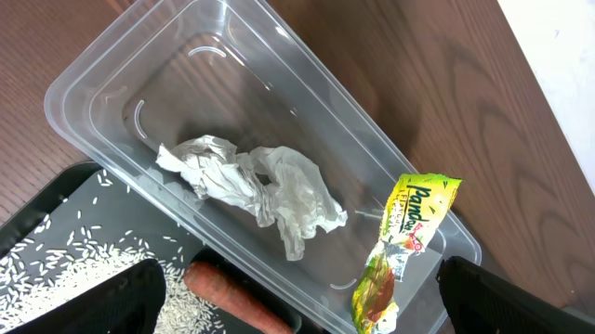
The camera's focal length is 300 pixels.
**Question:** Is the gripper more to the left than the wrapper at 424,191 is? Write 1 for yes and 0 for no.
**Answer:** 1

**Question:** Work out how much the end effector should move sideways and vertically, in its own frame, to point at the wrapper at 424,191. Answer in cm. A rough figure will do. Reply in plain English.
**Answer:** The sideways and vertical offset from the gripper's axis to the wrapper at 424,191 is 10 cm right and 5 cm down.

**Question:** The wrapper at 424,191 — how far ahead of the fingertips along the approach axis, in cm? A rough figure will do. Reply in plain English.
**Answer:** Along the tool axis, the wrapper at 424,191 sits beyond the tool tip by 13 cm.

